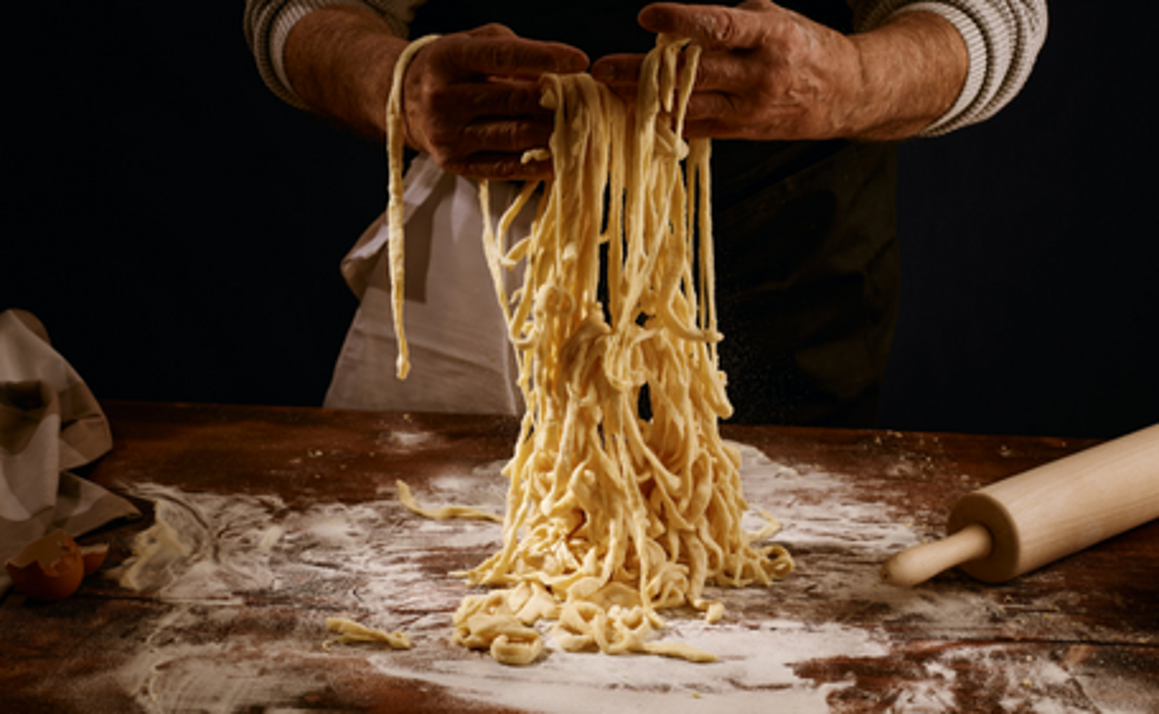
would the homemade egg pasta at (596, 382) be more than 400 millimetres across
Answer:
No
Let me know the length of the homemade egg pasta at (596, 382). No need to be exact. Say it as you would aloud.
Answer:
Three hundred forty millimetres
